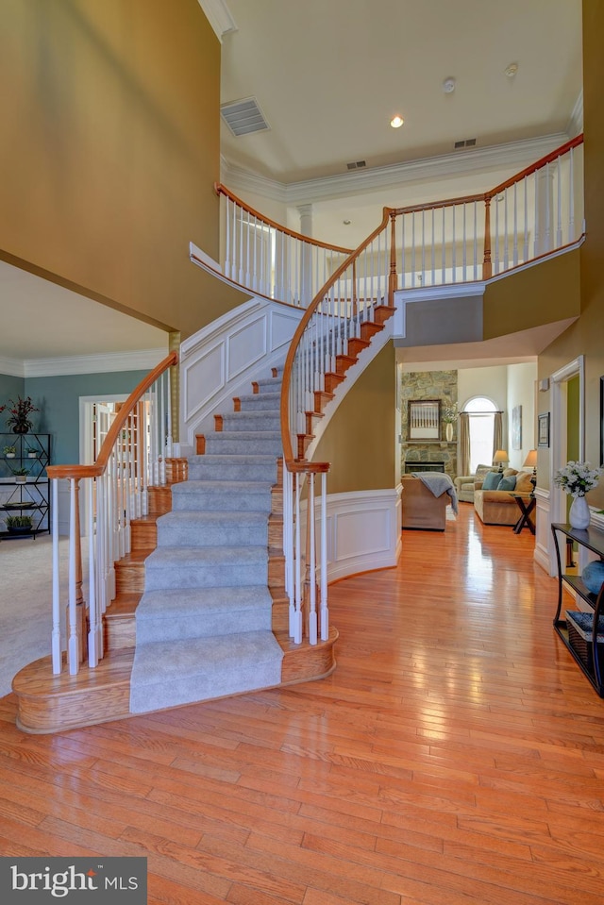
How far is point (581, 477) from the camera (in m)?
2.906
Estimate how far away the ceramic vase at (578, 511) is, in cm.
293.0
